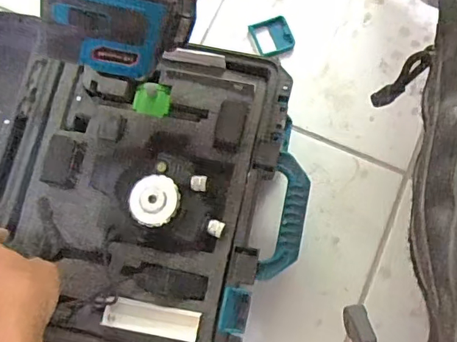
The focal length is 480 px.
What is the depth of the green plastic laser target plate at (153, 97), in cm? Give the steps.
Edges: (132, 101), (170, 101)
True size ≈ 4.2 cm
Size in pixels = 170 - 132 = 38 px
Distance from the camera = focal length · true size / size in pixels = 480 · 4.2 / 38 = 53.1 cm
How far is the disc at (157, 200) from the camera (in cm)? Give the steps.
Edges: (154, 174), (154, 227)
True size ≈ 5.2 cm
Size in pixels = 227 - 174 = 53 px
Distance from the camera = focal length · true size / size in pixels = 480 · 5.2 / 53 = 47.1 cm
